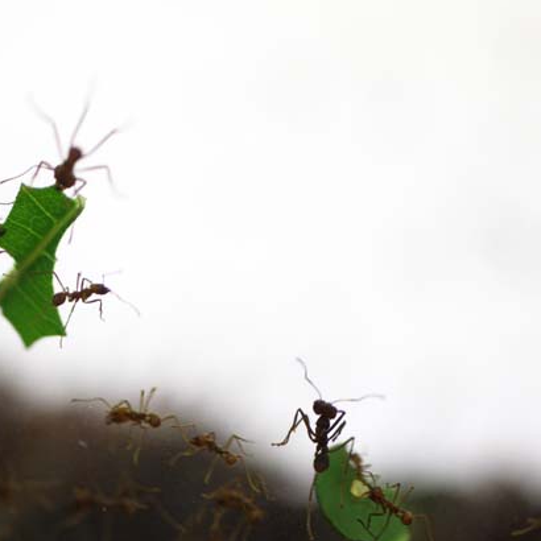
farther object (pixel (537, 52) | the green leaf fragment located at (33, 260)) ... Pixel (537, 52).
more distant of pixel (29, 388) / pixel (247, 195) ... Pixel (247, 195).
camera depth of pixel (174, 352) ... 6.7in.
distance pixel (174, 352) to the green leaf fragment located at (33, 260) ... 1.1in.
